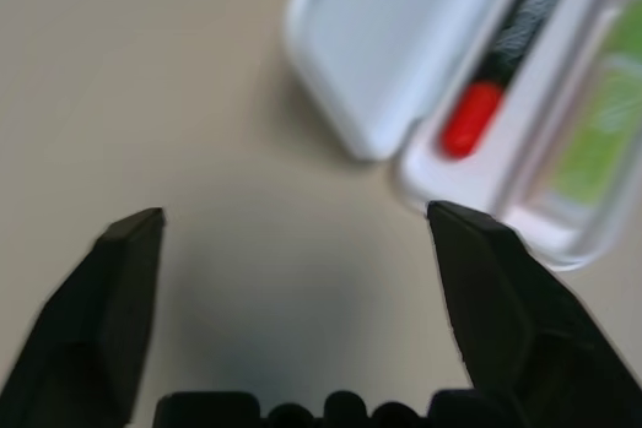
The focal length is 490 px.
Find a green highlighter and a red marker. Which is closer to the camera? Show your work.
Green highlighter: pixel (588, 168), depth ≈ 19.7 cm
Red marker: pixel (537, 0), depth ≈ 22.0 cm
Compare the depths: 19.7 < 22.0
Answer: green highlighter
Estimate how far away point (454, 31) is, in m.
0.218
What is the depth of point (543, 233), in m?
0.198
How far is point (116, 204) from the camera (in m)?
0.228
